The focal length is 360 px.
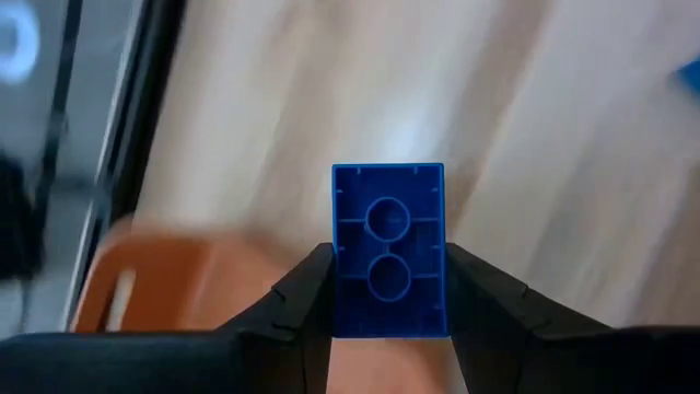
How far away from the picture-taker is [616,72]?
0.180 metres

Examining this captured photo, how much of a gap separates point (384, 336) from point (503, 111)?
0.152 meters

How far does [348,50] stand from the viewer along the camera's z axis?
21.7 cm

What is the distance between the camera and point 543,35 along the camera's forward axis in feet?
0.616

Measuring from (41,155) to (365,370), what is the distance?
1.037 feet

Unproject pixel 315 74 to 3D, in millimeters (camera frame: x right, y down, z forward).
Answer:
(-24, -79, 224)

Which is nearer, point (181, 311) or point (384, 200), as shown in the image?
point (384, 200)

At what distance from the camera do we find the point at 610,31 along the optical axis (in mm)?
179

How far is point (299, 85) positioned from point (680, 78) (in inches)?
8.04

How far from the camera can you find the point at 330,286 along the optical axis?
8.6cm

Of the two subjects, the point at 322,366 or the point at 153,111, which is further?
the point at 153,111

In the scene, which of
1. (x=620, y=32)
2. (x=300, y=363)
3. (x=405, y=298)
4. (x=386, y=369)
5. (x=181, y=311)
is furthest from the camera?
(x=181, y=311)

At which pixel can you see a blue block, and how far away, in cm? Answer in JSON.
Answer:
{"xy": [389, 251], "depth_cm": 9.9}

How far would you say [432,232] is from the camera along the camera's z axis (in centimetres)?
10.0

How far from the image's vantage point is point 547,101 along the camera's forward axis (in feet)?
0.623

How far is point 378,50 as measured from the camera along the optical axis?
0.212m

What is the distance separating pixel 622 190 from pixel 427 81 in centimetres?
11.9

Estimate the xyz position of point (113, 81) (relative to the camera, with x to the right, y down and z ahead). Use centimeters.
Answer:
(-18.3, -9.0, 26.7)
